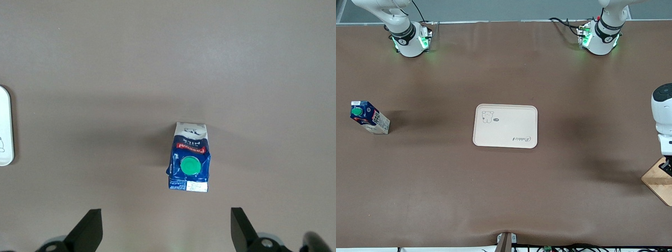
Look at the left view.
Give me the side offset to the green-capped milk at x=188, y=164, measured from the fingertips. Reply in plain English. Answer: Best guess: 27 mm right.
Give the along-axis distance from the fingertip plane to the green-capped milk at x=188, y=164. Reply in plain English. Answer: 212 mm from the fingertips.
